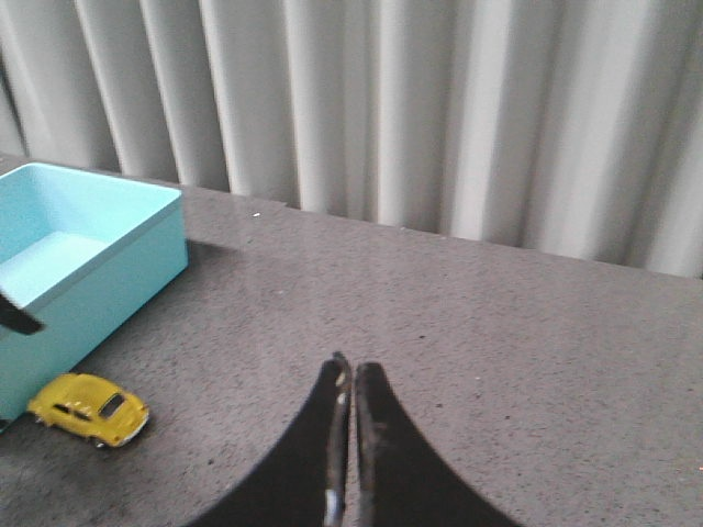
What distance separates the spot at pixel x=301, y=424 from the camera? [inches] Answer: Around 3.4 in.
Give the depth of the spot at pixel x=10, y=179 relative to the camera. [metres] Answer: It's about 0.683 m away.
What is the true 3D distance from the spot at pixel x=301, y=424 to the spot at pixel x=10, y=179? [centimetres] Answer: Approximately 74.3 cm.
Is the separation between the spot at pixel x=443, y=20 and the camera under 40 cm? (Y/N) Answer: N
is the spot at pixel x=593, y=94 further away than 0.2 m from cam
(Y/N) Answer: Y
